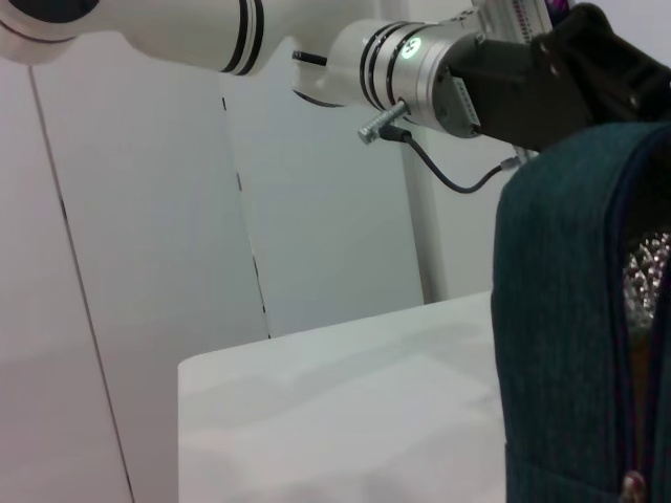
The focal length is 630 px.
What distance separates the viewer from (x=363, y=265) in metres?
1.428

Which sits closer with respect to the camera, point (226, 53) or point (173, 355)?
point (226, 53)

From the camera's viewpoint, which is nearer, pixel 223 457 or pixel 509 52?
pixel 509 52

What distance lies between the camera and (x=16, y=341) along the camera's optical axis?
4.632 ft

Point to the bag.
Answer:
(566,313)

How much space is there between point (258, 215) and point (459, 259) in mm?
456

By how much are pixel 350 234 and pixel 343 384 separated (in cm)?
87.6

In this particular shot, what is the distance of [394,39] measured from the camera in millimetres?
383

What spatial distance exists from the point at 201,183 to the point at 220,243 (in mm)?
139

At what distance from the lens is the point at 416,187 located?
54.69 inches

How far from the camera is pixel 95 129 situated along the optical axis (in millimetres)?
1362

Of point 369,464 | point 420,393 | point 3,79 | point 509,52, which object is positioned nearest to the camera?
point 509,52

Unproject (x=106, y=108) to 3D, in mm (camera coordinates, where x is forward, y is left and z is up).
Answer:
(1357, 500, 308)

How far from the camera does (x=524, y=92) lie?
1.008ft

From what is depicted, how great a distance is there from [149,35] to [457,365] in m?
0.358

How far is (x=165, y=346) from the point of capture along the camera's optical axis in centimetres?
146.2

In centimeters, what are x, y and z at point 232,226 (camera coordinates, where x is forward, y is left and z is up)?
(142.8, 24.8, 6.0)

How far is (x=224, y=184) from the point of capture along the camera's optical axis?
1410 millimetres
